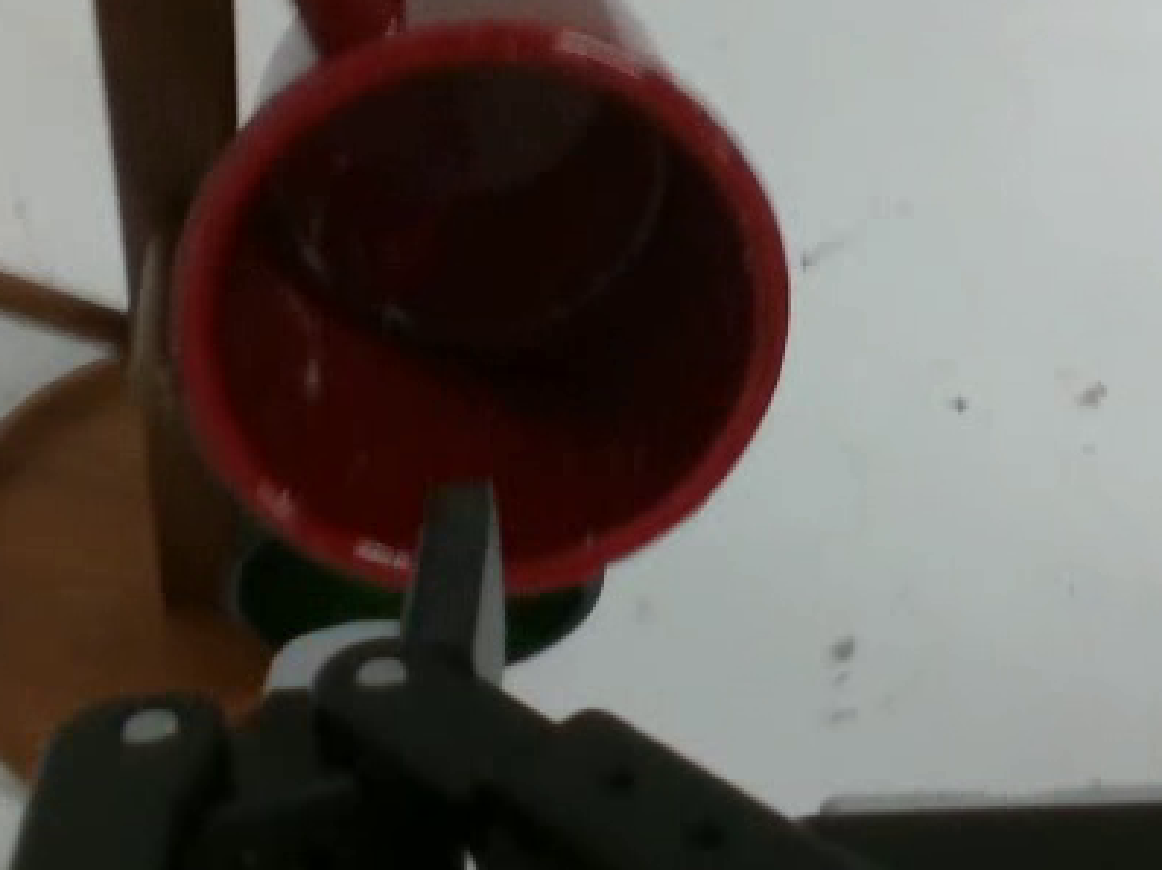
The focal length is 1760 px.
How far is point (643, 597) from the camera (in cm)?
52.5
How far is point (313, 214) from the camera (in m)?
0.359
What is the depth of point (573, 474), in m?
0.321
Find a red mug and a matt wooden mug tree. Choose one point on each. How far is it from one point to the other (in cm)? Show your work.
Red mug: pixel (480, 252), depth ≈ 37.9 cm
Matt wooden mug tree: pixel (83, 538), depth ≈ 48.6 cm
Gap across the image ≈ 13.8 cm
Depth gap = 48.6 - 37.9 = 10.7 cm
Total distance = √(gap across the image² + depth gap²) = √(13.8² + 10.7²) = 17.5 cm
